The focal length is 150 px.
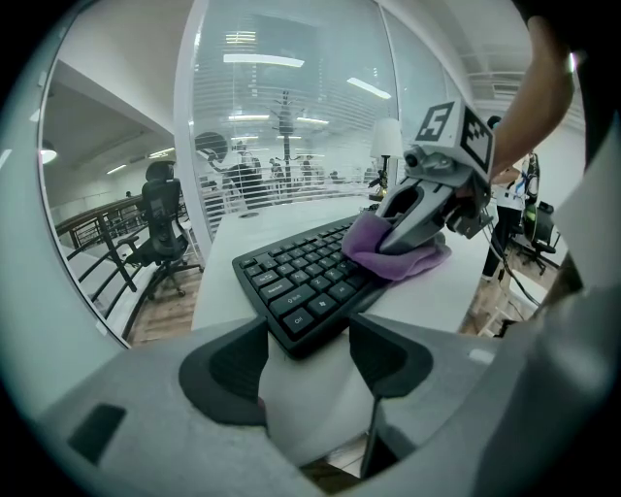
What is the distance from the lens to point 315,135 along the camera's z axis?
545 mm

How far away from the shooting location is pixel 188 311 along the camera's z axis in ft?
3.33

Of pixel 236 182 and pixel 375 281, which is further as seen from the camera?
pixel 236 182

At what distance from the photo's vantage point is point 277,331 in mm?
97

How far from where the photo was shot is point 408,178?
0.562ft

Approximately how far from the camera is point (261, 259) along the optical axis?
0.567 ft

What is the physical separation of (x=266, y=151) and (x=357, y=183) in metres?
0.48

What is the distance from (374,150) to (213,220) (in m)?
0.73

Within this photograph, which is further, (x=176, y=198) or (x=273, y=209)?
(x=176, y=198)

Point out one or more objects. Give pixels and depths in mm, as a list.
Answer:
- black keyboard (292,281): 143 mm
- purple cloth (400,260): 139 mm

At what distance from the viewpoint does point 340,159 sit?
2.076 feet

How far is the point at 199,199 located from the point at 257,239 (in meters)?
0.36

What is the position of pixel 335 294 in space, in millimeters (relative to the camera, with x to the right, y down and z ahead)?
(22, 43, 125)

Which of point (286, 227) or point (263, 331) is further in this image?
point (286, 227)

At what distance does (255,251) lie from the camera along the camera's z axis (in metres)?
0.19

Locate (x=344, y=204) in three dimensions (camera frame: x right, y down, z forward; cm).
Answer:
(13.8, -16.7, 56.5)

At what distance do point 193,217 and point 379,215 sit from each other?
59.1cm

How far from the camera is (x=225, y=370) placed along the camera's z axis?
0.05 meters
